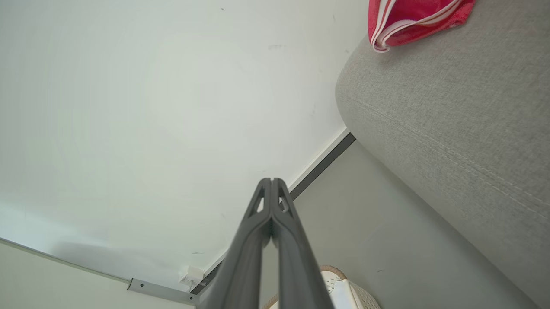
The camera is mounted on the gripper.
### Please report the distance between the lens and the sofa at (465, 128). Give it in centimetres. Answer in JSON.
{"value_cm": 18.7}

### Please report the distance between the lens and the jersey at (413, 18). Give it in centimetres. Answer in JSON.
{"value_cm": 24.0}

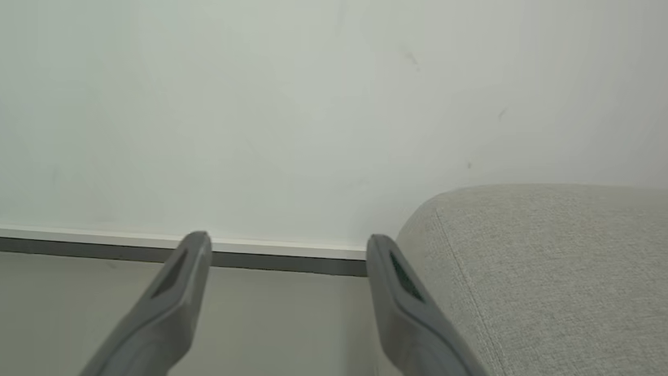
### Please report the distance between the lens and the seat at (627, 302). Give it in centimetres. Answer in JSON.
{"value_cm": 27.6}

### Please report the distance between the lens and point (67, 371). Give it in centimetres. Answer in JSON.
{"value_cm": 55.9}

